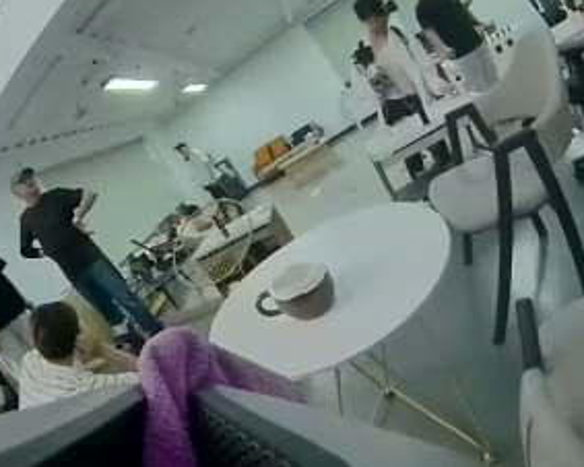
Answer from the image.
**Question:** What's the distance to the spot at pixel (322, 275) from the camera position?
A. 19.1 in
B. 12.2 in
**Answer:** A

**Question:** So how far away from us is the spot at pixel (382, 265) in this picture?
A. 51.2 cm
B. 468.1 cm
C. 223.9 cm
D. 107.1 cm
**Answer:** A

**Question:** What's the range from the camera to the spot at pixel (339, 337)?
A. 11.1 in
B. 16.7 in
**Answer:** B

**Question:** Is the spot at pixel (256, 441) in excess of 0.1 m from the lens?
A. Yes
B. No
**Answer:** B

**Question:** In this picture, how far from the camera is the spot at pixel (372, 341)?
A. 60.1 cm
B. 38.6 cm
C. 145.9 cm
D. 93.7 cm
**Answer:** B

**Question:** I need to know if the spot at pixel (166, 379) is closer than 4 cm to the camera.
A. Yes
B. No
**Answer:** B

